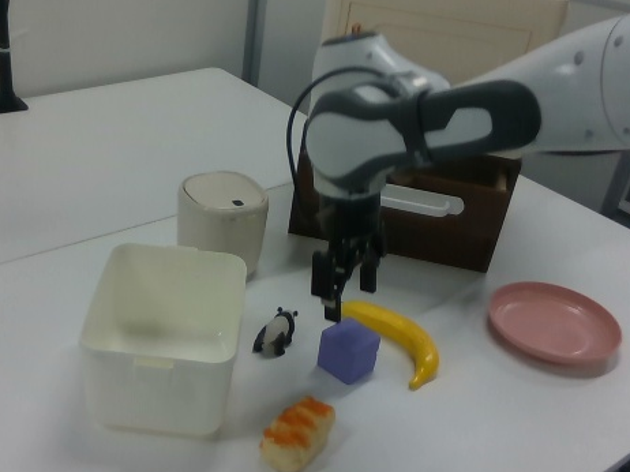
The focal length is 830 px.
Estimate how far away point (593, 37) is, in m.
0.683
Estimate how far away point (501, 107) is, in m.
0.708
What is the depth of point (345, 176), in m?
0.845
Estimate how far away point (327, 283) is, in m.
1.011
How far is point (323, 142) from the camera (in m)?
0.837
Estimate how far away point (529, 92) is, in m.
0.699
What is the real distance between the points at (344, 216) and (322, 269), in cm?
7.0
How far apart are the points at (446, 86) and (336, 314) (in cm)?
31.8
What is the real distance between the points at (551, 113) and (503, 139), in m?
0.043
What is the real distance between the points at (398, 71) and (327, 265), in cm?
24.4
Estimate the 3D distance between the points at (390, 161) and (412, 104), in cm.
6.2
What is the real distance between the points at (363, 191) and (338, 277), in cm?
11.8
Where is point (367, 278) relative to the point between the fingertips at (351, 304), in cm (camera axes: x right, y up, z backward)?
2.5, 3.4, -2.0
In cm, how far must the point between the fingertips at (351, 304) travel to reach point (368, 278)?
4.7
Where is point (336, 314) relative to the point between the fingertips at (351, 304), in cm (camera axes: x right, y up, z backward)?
-2.5, -1.0, 4.3
